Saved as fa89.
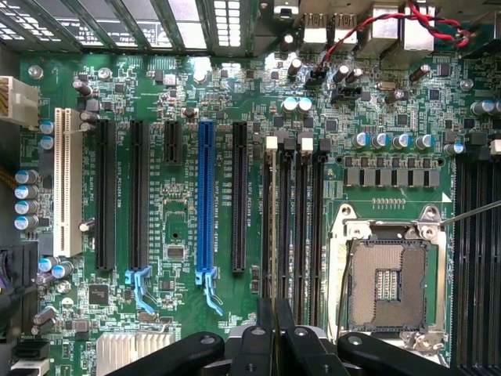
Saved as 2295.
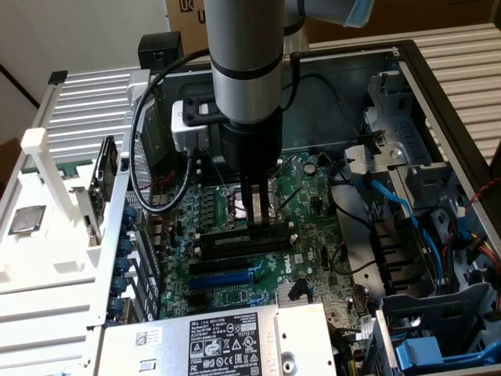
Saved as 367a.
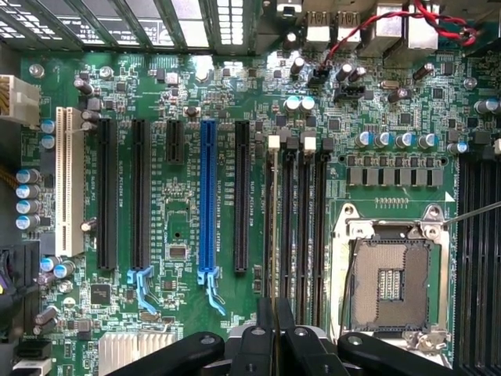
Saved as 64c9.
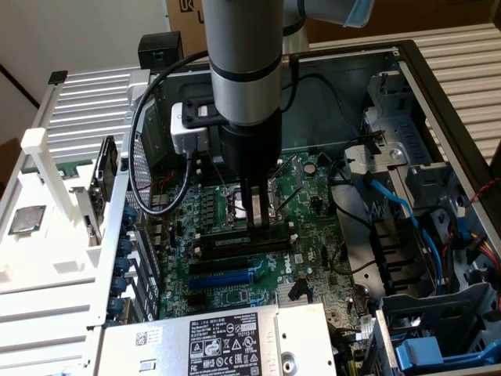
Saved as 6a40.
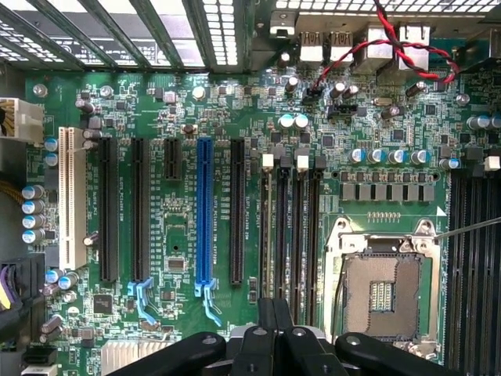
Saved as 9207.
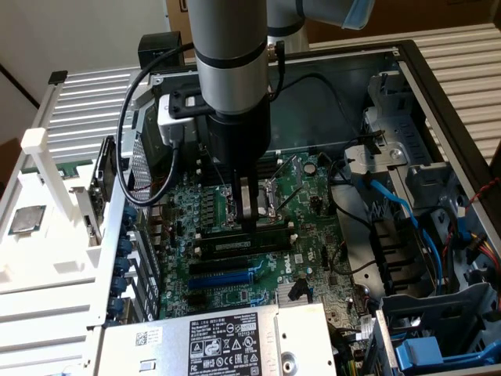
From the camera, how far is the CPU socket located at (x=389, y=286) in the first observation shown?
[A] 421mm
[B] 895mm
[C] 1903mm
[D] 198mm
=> [D] 198mm
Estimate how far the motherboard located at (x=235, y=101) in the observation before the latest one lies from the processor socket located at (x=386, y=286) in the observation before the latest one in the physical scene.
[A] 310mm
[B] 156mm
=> [B] 156mm
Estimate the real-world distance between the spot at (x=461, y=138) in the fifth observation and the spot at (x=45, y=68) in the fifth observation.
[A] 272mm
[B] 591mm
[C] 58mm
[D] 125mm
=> [A] 272mm
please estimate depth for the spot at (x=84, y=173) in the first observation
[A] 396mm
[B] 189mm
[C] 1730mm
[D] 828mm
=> [B] 189mm
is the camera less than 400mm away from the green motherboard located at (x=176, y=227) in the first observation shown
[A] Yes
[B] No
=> [A] Yes
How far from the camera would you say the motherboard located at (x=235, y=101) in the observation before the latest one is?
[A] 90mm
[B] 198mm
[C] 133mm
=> [B] 198mm
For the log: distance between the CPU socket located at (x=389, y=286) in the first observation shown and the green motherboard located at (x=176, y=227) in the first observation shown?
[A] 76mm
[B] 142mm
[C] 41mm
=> [B] 142mm
